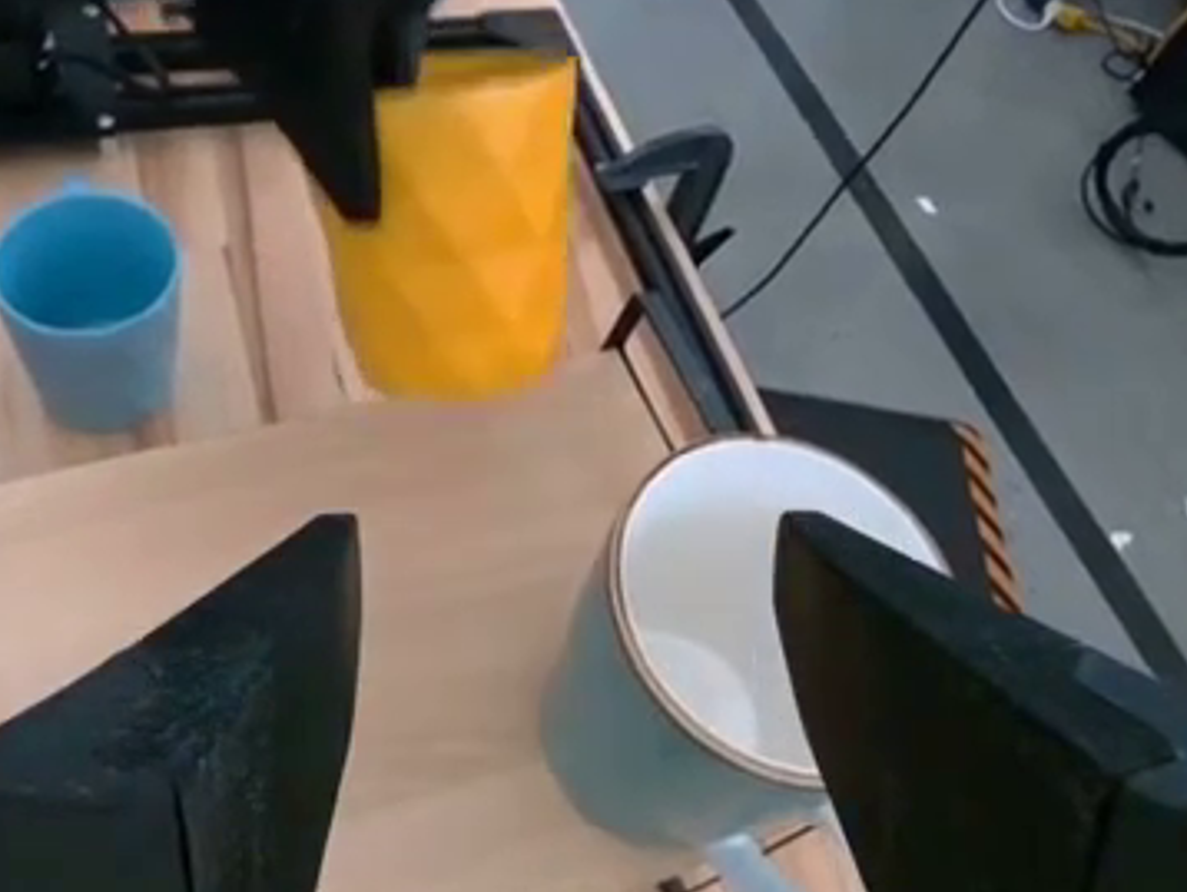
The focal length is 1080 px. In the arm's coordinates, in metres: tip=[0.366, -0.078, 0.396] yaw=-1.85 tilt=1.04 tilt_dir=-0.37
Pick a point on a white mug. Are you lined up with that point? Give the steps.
White mug: at (681, 764)
Spot straight below the gripper: below the image
Offset right in the image ≈ 0.066 m
Offset up in the image ≈ 0.035 m
Image right, in the arm's axes = (cos(yaw), sin(yaw)) = (cos(-1.85), sin(-1.85)) = (-0.276, -0.961)
Image up, in the arm's axes = (-sin(yaw), cos(yaw)) = (0.961, -0.276)
Move = offset right * image right + offset up * image up = 0.066 * (-0.276, -0.961) + 0.035 * (0.961, -0.276) = (0.015, -0.073) m
Target = tip + move = (0.366, -0.078) + (0.015, -0.073) = (0.381, -0.151) m
Distance to move = sqrt(0.015^2 + (-0.073)^2) = 0.075 m
Lined up (within 0.02 m)? 0.075 >= 0.02, so no
